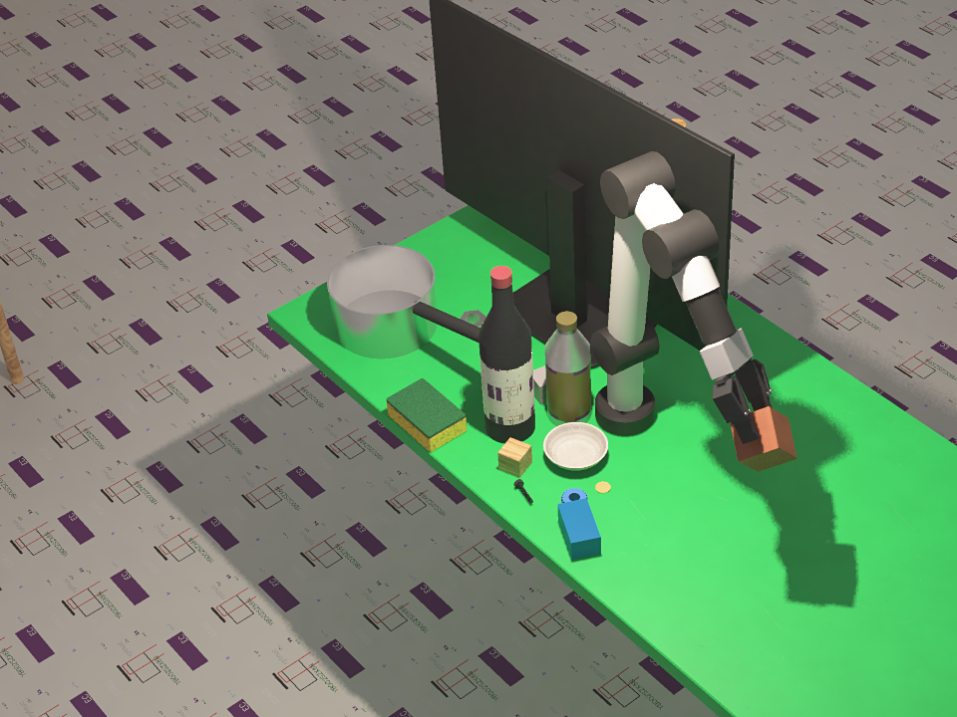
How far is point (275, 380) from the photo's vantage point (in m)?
3.847

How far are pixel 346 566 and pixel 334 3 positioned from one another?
2027 millimetres

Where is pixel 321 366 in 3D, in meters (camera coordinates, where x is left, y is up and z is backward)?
(0.248, -0.013, -2.881)

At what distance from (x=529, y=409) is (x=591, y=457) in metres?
0.115

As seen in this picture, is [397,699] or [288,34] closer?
[397,699]

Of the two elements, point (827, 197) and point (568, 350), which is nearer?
point (568, 350)

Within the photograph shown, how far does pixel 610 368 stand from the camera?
2.626m

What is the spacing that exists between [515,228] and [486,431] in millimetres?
373

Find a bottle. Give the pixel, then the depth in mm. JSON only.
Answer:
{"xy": [506, 364], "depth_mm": 2599}

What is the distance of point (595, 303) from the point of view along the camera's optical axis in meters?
2.917

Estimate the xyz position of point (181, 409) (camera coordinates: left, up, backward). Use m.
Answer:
(0.619, -0.107, -3.797)

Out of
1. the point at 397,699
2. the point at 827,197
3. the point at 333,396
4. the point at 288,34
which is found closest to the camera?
the point at 397,699

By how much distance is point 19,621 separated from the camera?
11.143 feet

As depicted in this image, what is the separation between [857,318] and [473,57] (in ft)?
4.743

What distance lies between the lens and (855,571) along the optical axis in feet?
8.172

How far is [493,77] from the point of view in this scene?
274.5cm

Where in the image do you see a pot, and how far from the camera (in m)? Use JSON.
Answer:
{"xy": [387, 292], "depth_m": 2.975}

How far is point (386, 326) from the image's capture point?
9.231ft

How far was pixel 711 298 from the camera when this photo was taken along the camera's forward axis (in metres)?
2.350
